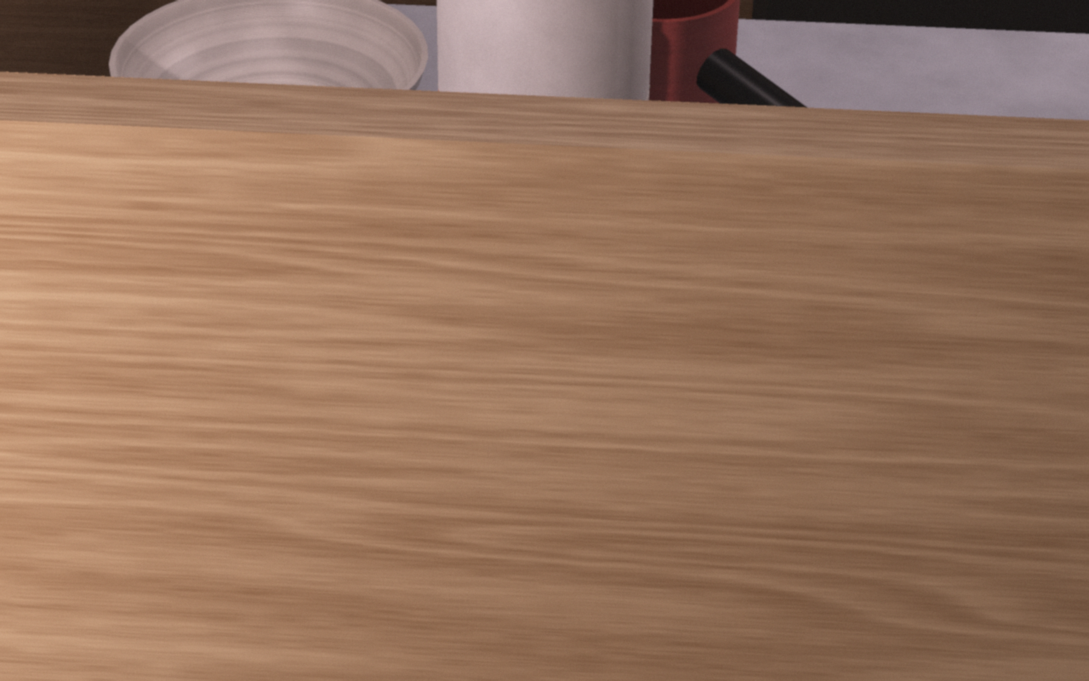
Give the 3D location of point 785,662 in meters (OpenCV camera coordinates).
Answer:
(0.056, 0.075, 0.527)

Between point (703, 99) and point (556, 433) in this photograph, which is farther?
point (703, 99)

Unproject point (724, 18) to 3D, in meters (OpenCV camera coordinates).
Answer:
(0.090, -0.161, 1.120)

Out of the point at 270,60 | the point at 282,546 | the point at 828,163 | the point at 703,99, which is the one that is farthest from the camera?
the point at 270,60

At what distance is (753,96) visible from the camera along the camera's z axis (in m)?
1.009

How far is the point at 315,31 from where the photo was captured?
1257mm

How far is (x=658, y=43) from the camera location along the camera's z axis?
1.112m

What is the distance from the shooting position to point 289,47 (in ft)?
4.123

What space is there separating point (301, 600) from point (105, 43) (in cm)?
262.7

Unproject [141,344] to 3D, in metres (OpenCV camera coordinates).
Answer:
(-0.087, 0.001, 0.486)

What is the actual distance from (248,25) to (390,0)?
1.939 metres

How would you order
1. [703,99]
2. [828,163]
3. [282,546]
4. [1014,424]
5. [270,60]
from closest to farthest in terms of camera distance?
[828,163] → [1014,424] → [282,546] → [703,99] → [270,60]

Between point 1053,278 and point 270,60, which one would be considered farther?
point 270,60

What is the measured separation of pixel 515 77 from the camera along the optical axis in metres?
0.887

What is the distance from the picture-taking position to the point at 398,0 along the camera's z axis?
3171 mm

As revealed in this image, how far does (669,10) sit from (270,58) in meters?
0.229

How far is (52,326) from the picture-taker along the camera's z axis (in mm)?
484

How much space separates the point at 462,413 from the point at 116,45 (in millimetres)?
756

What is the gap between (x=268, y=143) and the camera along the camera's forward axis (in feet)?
1.490

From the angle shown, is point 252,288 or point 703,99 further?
point 703,99

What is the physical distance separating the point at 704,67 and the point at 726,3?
10.9 centimetres

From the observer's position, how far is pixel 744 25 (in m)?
1.317

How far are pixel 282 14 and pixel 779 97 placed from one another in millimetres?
365
